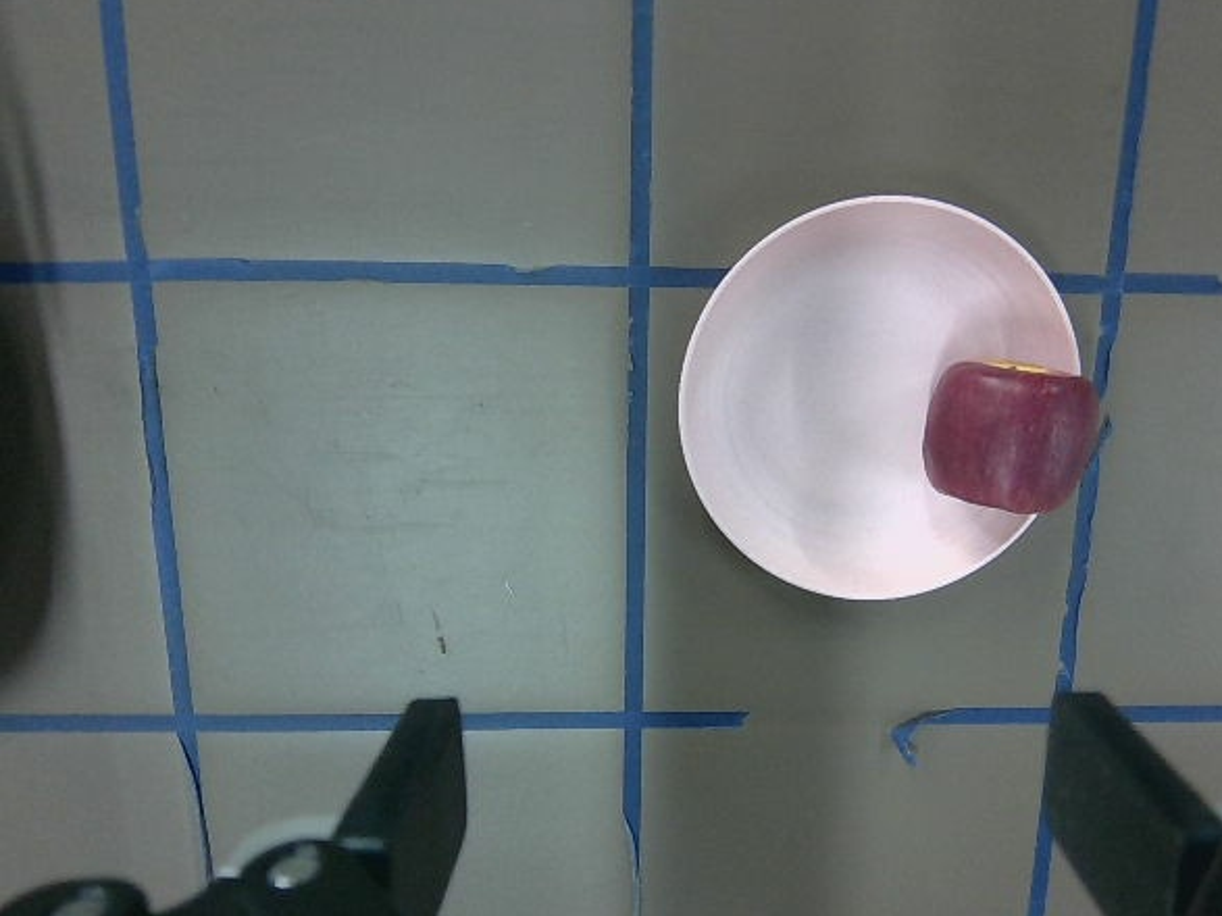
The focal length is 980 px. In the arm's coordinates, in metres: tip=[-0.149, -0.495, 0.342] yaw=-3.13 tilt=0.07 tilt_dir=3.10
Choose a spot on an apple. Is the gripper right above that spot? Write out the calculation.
Apple: pixel (1010, 425)
Spot straight below the gripper: (675, 427)
Gap right in the picture ≈ 0.145 m
Gap up in the picture ≈ 0.005 m
Picture right, in the arm's axes = (cos(yaw), sin(yaw)) = (cos(-3.13), sin(-3.13)) = (-1.000, -0.012)
Picture up, in the arm's axes = (-sin(yaw), cos(yaw)) = (0.012, -1.000)
Move = gap right × picture right + gap up × picture up = 0.145 × (-1.000, -0.012) + 0.005 × (0.012, -1.000) = (-0.145, -0.007) m
New position = tip + move = (-0.149, -0.495) + (-0.145, -0.007) = (-0.294, -0.502) m
Distance to move = √((-0.145)² + (-0.007)²) = 0.145 m
Lined up (within 0.02 m)? 0.145 ≥ 0.02, so no
